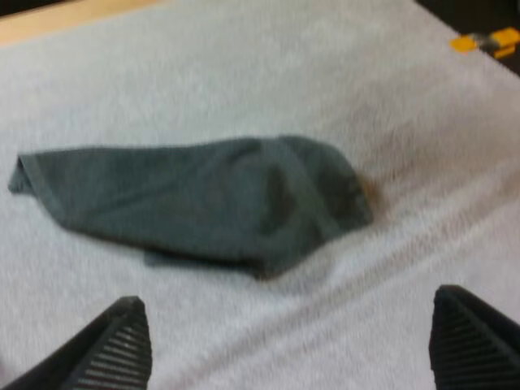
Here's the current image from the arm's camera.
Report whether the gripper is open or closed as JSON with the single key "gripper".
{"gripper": "open"}
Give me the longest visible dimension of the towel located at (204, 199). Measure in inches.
11.9
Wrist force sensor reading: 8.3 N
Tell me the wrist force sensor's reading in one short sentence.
The wrist force sensor reads 8.3 N.
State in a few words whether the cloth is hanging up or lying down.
Lying down
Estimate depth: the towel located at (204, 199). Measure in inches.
18.4
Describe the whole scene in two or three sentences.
A dark grey-green cloth lies on a pale surface, with two black gripper fingers at the bottom corners of the view. A tan strip is visible along the top left, and a small yellow-orange and black item is at the top right.
